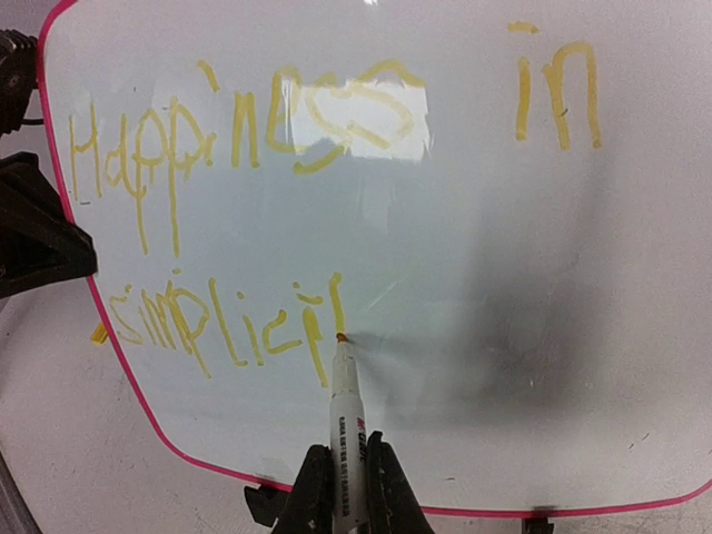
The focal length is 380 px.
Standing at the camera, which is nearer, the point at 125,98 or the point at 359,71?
the point at 359,71

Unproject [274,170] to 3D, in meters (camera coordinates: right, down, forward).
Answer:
(-0.025, -0.032, 0.123)

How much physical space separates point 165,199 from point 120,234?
0.037 m

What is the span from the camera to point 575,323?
11.3cm

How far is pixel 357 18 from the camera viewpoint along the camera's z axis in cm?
9.5

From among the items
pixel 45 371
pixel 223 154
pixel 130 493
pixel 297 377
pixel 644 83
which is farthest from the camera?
pixel 45 371

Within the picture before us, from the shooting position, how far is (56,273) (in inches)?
6.42

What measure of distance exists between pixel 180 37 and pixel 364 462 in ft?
0.480

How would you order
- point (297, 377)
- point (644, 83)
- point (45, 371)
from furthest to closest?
1. point (45, 371)
2. point (297, 377)
3. point (644, 83)

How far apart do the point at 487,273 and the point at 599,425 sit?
85mm

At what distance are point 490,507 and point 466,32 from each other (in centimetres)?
20.5

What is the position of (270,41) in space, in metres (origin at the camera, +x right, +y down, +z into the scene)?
(-0.024, -0.071, 0.105)

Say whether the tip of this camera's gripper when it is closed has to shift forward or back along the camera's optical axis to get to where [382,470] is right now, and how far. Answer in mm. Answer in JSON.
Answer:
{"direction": "back", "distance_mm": 17}

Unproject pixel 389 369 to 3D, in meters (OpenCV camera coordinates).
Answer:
(0.016, 0.039, 0.141)

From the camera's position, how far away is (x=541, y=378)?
0.410ft

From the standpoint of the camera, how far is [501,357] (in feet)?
0.415

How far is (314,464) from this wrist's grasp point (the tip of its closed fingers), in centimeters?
1.8

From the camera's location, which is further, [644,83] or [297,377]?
[297,377]

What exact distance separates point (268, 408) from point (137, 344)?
8.3 centimetres

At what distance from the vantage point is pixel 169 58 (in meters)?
0.115

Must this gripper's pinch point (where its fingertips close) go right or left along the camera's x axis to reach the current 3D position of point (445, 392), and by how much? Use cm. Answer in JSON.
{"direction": "right", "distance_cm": 3.5}

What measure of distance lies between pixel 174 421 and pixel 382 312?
0.514ft

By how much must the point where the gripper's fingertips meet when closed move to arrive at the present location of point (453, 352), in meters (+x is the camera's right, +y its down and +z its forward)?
(0.035, -0.021, 0.037)

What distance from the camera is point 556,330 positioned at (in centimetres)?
11.7

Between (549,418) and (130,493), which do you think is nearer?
(549,418)

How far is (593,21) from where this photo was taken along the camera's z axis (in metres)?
0.079

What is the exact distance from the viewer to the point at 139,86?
0.402 feet
